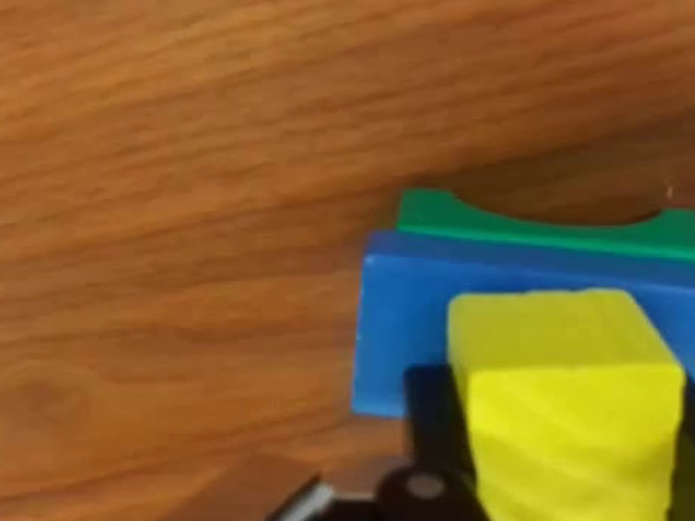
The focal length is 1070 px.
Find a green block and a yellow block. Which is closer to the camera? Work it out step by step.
Green block: pixel (681, 237), depth ~ 18.7 cm
Yellow block: pixel (571, 376), depth ~ 14.5 cm
Compare the depths: 14.5 < 18.7
Closer: yellow block
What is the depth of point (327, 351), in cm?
22.2
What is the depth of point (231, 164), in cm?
21.0
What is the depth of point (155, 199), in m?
0.21
